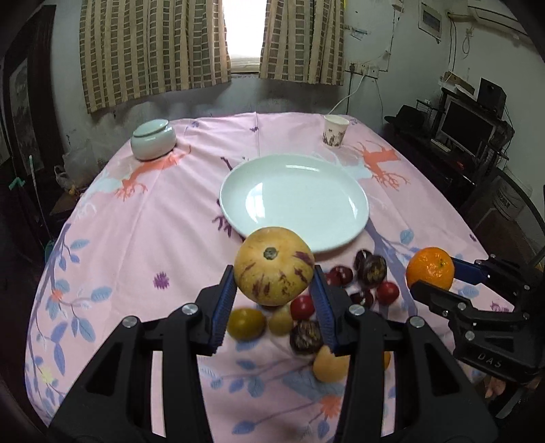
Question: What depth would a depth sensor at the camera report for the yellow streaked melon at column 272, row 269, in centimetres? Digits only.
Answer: 10.0

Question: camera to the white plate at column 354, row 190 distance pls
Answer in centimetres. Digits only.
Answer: 37.4

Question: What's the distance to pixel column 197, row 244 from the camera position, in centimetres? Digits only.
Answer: 30.1

